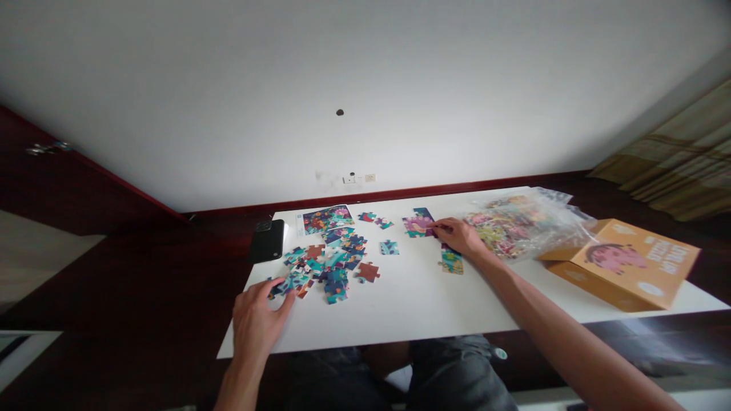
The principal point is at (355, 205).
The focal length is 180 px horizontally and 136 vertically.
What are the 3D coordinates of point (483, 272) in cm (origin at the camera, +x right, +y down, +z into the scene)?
(26.8, 18.7, 37.0)

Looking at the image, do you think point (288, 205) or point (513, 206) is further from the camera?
point (288, 205)

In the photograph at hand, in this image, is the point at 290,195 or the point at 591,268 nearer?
the point at 591,268

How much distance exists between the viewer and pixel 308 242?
505 millimetres

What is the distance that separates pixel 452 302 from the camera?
34.8 centimetres

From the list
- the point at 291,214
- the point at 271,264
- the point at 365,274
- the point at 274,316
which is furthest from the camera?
the point at 291,214

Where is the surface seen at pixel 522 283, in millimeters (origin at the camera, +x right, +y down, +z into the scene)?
(308, 191, 325)

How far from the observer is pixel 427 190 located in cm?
156.1

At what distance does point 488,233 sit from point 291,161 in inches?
54.44

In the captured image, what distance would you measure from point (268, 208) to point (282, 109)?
1.10 meters

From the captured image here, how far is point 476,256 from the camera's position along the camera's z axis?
0.38 metres

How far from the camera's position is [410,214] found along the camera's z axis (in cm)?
55.4

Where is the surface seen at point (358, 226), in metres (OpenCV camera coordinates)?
(0.009, 0.087, 0.535)

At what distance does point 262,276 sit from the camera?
1.416 ft

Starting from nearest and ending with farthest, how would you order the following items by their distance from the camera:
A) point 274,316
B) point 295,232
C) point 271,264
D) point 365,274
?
point 274,316 → point 365,274 → point 271,264 → point 295,232

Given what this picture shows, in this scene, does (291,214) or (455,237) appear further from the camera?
(291,214)

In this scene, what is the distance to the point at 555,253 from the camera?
377 millimetres

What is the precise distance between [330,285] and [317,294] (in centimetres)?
3.5

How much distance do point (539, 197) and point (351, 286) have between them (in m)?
0.56

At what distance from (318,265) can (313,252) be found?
0.166 ft

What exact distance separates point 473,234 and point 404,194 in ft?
4.14

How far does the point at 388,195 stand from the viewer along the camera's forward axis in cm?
163.8

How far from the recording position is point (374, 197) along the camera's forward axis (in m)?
1.64
